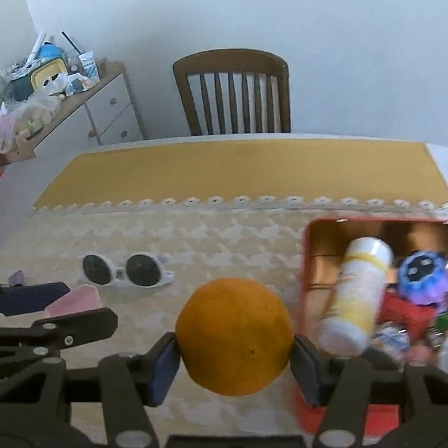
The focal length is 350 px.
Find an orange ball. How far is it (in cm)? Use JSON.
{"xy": [233, 329], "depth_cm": 12.0}
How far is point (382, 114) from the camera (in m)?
1.10
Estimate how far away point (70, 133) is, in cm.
86.5
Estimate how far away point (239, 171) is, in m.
0.49
